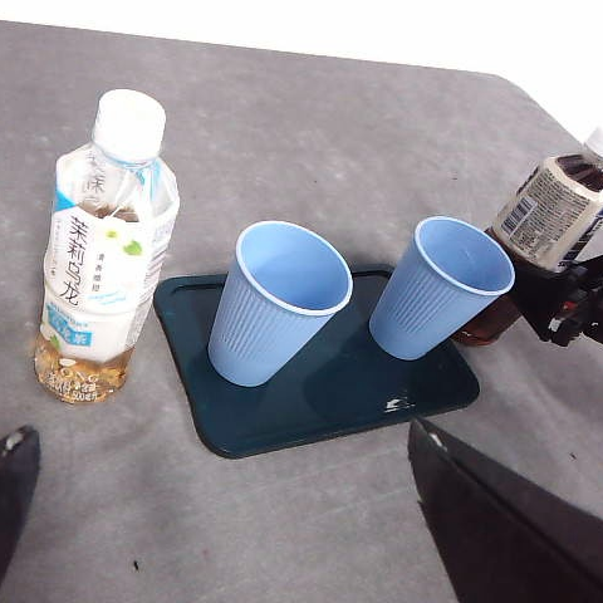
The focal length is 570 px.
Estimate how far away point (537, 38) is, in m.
1.01
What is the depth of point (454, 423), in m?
0.48
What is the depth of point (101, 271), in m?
0.29
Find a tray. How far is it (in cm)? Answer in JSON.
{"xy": [343, 386], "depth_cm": 46.0}
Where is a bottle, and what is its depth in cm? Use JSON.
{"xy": [117, 200], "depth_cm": 26.6}
